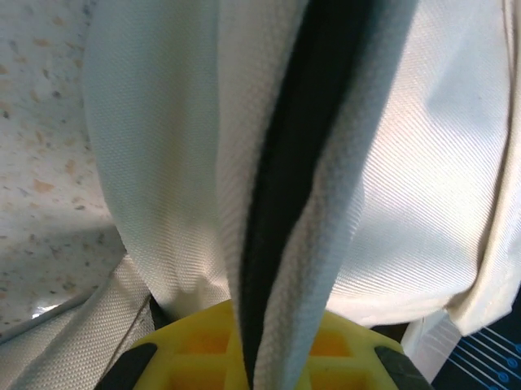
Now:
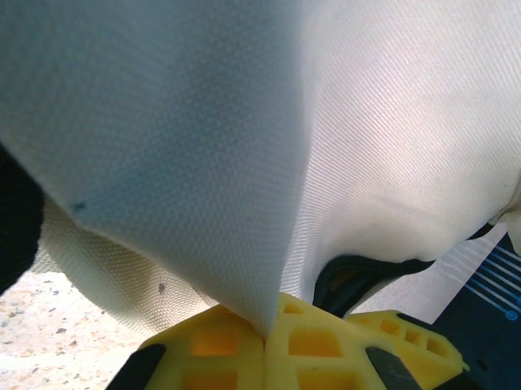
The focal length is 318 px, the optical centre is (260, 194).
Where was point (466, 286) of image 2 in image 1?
[450, 360]
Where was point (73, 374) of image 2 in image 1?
out of view
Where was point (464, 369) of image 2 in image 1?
out of view
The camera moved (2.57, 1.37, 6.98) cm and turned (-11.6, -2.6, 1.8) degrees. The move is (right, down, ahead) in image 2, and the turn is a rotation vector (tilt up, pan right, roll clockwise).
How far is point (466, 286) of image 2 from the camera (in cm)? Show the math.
In image 1: (450, 360)
Lens distortion: small
Corrected for the turn = (450, 360) rotated by (11.6, 2.6, -1.8) degrees = (458, 283)
Parallax in x = 458 - 466 = -8 px, too small to triangulate
Depth by eye: about 70.4 cm
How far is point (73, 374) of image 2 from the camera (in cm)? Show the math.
In image 1: out of view, so can't triangulate
Depth by eye: about 12.3 cm
